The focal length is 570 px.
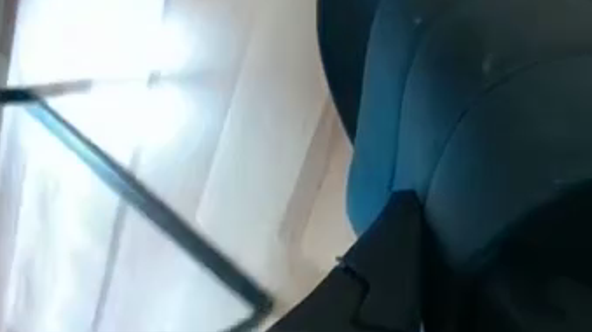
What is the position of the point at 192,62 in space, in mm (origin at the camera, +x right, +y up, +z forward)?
(-46, 48, 263)

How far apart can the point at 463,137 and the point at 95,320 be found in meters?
0.316

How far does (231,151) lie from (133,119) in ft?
0.213

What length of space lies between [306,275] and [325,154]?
0.185ft

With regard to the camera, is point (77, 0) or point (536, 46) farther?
point (77, 0)

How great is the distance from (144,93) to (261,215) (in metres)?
0.087

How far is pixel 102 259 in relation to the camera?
0.339 meters

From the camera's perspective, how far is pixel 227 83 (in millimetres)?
253

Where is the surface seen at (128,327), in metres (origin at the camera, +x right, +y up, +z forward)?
(-0.092, -0.089, 0.338)

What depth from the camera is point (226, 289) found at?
11.15 inches

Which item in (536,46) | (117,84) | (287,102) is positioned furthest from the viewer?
(117,84)

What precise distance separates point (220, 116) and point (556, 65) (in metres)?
0.190

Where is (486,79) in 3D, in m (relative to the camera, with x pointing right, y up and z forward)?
(0.031, 0.014, 0.090)

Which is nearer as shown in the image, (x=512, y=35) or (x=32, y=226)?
(x=512, y=35)

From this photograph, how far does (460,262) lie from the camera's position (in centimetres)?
7.8

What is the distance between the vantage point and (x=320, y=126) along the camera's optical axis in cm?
22.9

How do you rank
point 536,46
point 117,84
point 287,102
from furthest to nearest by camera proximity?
1. point 117,84
2. point 287,102
3. point 536,46

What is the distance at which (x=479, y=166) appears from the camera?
0.269 ft

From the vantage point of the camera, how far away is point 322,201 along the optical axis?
0.237 metres

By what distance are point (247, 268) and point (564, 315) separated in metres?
0.222

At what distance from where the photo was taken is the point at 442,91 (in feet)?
0.319

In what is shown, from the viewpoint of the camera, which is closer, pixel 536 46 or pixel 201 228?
pixel 536 46

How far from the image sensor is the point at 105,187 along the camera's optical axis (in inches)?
12.73
